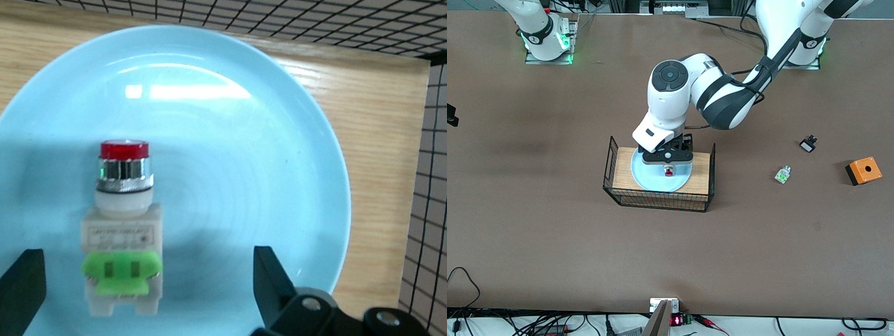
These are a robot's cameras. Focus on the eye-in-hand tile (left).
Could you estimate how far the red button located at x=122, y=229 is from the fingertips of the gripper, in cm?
1.9 cm
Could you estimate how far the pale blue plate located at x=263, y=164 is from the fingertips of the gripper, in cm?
7.7 cm
